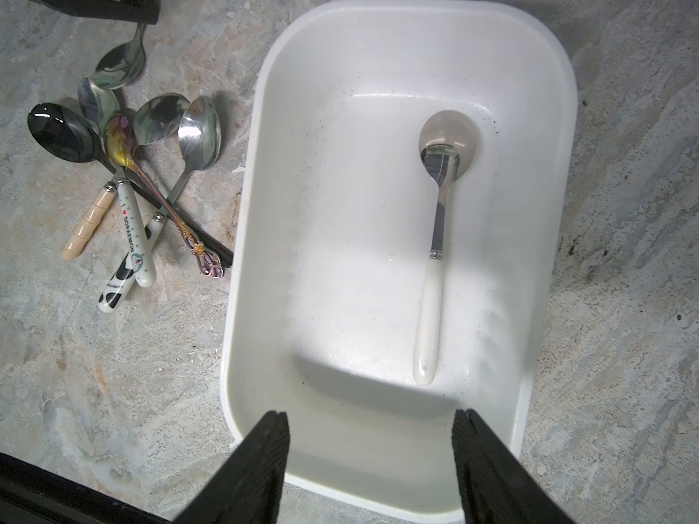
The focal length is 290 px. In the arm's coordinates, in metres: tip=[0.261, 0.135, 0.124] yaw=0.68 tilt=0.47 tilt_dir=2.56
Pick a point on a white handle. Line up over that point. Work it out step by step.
White handle: pixel (425, 355)
Where the gripper would land: (389, 330)
Error right in the picture ≈ 0.026 m
Error up in the picture ≈ -0.014 m
Picture right, in the arm's axes = (cos(yaw), sin(yaw)) = (cos(0.68), sin(0.68)) = (0.778, 0.629)
Picture up, in the arm's axes = (-sin(yaw), cos(yaw)) = (-0.629, 0.778)
Move = error right × picture right + error up × picture up = 0.026 × (0.778, 0.629) + (-0.014) × (-0.629, 0.778) = (0.029, 0.005) m
New position = tip + move = (0.261, 0.135) + (0.029, 0.005) = (0.290, 0.140) m
Length of the move = √(0.029² + 0.005²) = 0.029 m
Lined up before the move (within 0.02 m)? 0.029 ≥ 0.02, so no
